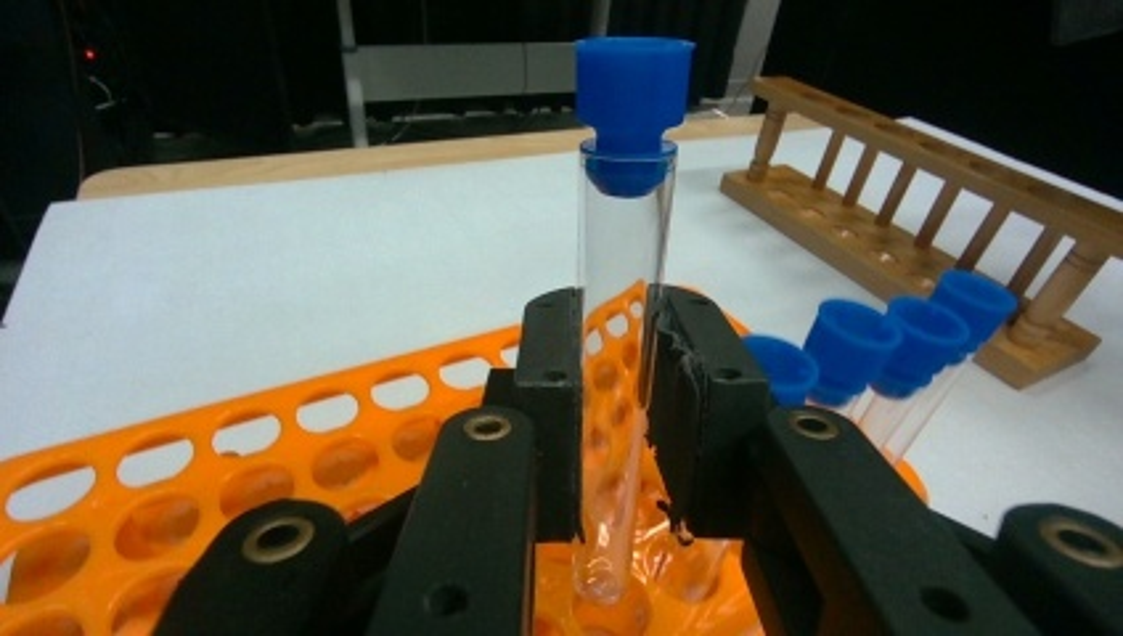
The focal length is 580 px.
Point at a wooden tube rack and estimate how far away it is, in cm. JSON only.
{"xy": [885, 258], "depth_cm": 36.3}
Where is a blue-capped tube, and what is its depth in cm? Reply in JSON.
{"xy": [634, 70], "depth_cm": 6.6}
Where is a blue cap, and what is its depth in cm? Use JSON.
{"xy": [790, 367], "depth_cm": 9.6}
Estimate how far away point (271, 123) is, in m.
1.55
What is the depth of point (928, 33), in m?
1.09
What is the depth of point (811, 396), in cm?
11.2
